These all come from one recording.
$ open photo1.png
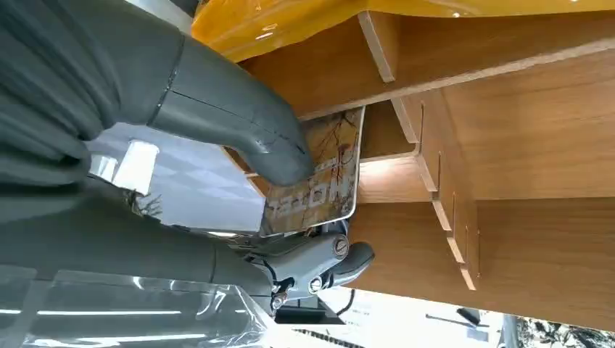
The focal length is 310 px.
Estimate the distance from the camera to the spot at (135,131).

around 246 cm

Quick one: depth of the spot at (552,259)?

around 18 cm

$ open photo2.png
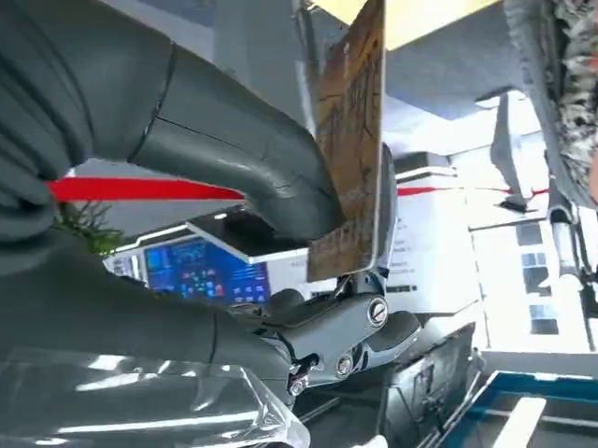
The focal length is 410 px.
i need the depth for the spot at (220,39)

around 124 cm

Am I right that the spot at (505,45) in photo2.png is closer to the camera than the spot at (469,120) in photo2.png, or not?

yep

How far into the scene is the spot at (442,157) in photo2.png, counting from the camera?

around 557 cm

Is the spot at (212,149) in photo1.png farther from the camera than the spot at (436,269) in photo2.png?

nope

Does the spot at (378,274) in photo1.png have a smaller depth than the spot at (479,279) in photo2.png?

yep

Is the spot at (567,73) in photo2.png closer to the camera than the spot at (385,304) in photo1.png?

yep

